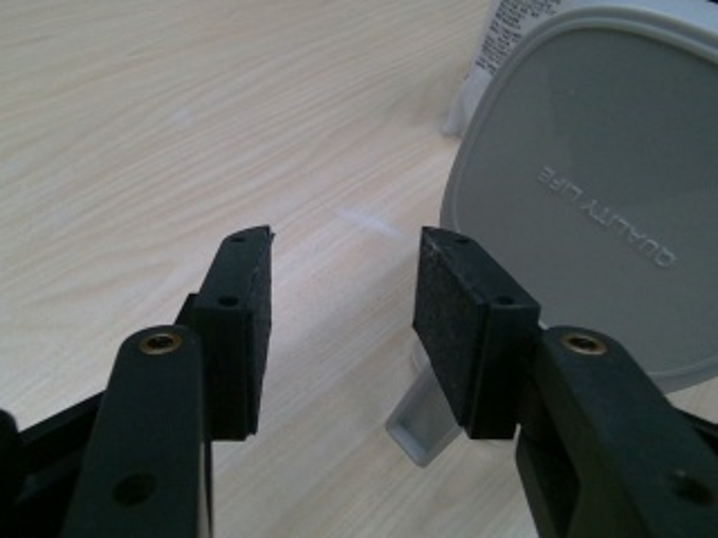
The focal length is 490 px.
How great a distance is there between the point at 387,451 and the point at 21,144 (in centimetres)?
28.0

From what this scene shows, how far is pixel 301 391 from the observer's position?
0.222 metres

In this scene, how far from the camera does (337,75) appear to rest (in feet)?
1.251

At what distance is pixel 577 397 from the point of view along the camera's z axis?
6.7cm

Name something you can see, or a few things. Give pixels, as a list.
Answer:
- short white stem [418,357]

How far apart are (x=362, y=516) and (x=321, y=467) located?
0.081ft

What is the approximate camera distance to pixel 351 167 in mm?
320

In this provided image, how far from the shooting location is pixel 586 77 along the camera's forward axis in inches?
4.64

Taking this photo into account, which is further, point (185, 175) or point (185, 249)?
point (185, 175)

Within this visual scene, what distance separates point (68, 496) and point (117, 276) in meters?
0.199

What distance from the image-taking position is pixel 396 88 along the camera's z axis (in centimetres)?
38.2

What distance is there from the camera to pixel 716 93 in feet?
0.358

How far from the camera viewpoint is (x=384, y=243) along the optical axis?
0.285 metres

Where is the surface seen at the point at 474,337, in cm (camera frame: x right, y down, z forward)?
(1.9, 1.2, 8.4)

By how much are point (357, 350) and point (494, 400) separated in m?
0.156

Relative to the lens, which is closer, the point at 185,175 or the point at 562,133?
the point at 562,133

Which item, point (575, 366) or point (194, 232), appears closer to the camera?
point (575, 366)

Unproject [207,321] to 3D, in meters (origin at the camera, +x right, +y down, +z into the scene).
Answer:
(-0.025, 0.009, 0.079)
